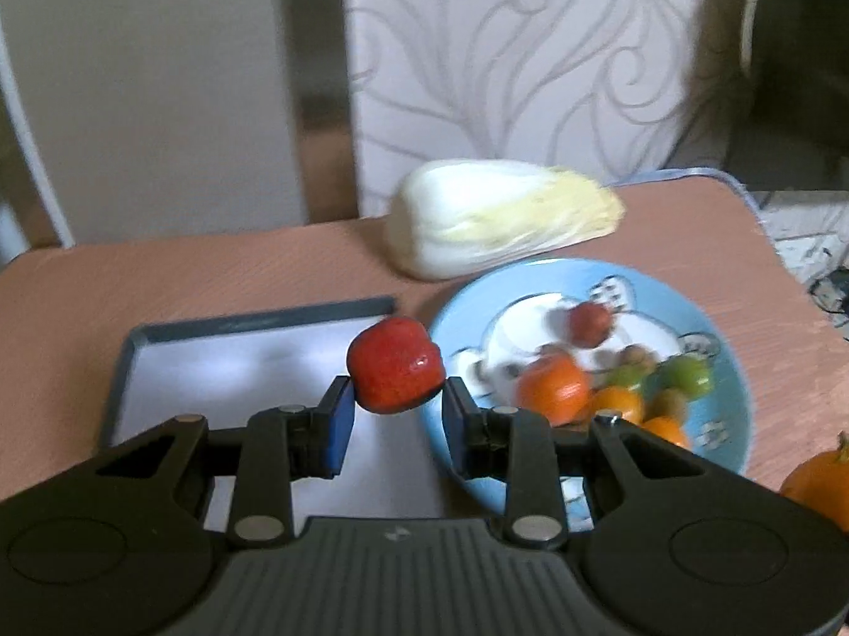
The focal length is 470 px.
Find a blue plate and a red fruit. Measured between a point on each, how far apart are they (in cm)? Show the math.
Blue plate: at (495, 325), depth ~ 29.3 cm
Red fruit: at (590, 322), depth ~ 27.2 cm
Offset across the image ~ 5.6 cm
Depth offset = 29.3 - 27.2 = 2.1 cm
Straight-line distance = sqrt(offset across the image**2 + depth offset**2) = sqrt(5.6**2 + 2.1**2) = 6.0 cm
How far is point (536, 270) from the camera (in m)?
0.31
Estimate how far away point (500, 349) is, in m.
0.28
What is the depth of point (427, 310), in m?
0.32
